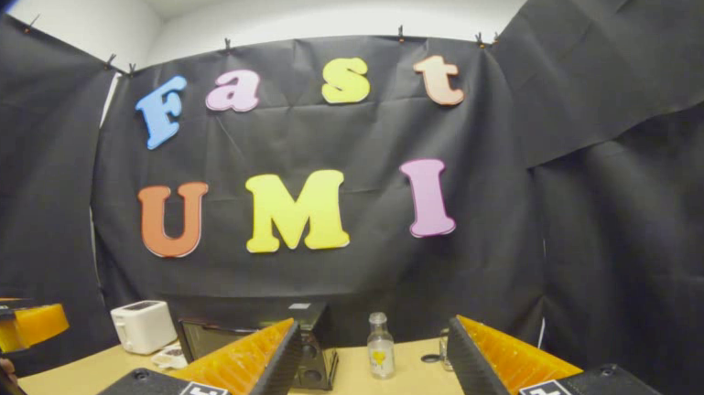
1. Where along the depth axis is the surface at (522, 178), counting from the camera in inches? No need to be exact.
From the viewpoint of this photo, the surface at (522, 178) is 39 inches away.
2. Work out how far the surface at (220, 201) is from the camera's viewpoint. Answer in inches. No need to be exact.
The photo places the surface at (220, 201) at a depth of 40 inches.
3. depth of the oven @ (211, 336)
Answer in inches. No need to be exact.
The distance between the lens and the oven @ (211, 336) is 22 inches.
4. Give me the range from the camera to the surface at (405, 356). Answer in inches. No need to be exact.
Looking through the camera, the surface at (405, 356) is about 28 inches away.
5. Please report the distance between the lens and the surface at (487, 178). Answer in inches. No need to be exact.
Looking through the camera, the surface at (487, 178) is about 40 inches away.
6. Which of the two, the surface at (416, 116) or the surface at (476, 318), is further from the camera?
Looking at the surface at (416, 116) and the surface at (476, 318), the one further back is the surface at (416, 116).
